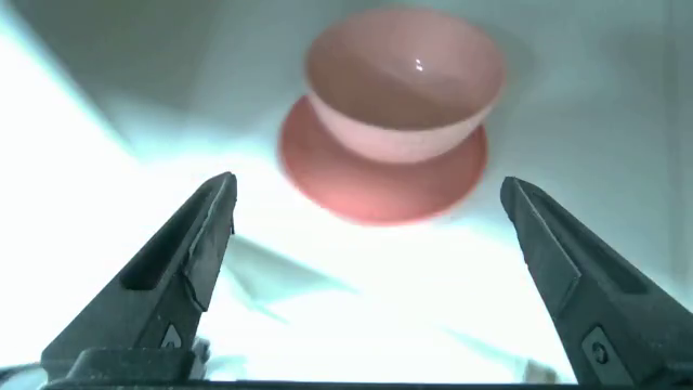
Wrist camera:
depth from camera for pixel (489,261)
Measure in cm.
23.8 cm.

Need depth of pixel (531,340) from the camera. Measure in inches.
8.2 in.

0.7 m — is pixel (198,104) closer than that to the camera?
Yes.

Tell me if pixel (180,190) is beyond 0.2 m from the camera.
Yes.

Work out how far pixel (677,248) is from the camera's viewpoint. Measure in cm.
23.9 cm.

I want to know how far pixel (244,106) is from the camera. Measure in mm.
342 mm.

